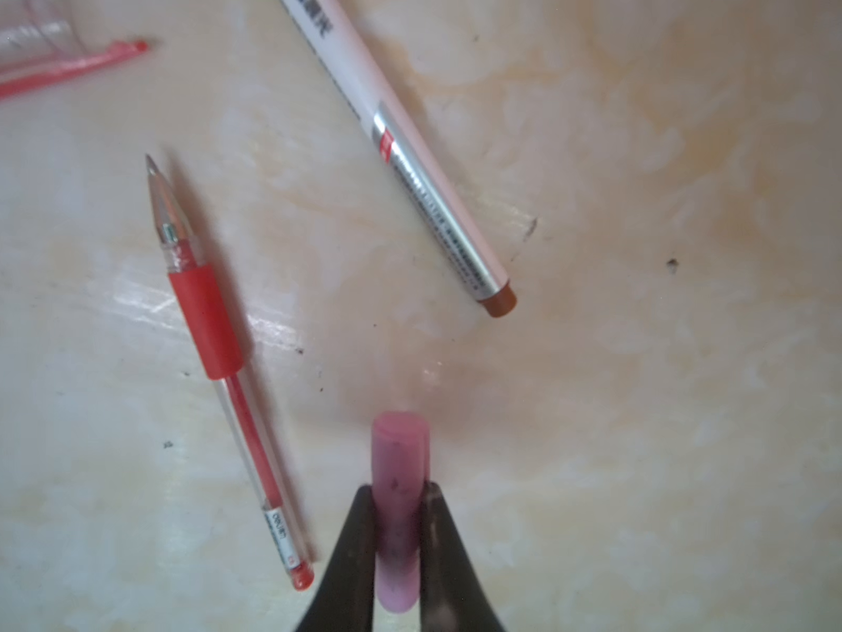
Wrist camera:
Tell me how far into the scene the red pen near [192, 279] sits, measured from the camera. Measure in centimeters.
That's 9.1 cm.

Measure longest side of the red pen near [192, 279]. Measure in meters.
I'd guess 0.140 m.

